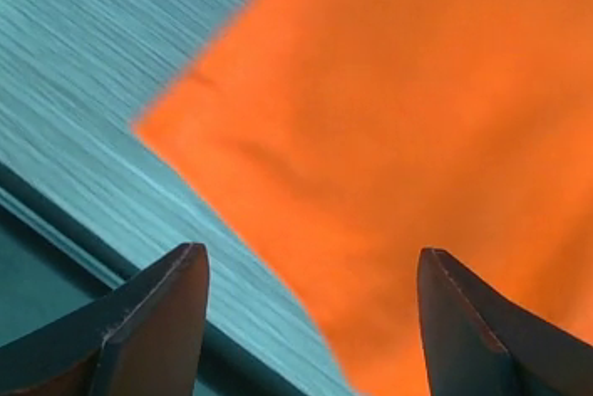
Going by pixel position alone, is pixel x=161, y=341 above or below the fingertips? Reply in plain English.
Pixel x=161, y=341 appears below the fingertips in the image.
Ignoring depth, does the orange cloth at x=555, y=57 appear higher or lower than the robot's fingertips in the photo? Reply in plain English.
The orange cloth at x=555, y=57 is higher in the photo.
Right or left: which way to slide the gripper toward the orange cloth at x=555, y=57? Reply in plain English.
Relative to the end effector, the orange cloth at x=555, y=57 falls on the right.
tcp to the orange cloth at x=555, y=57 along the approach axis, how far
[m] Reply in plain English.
Projected onto the approach axis, the distance from the fingertips to the orange cloth at x=555, y=57 comes to 0.066m.
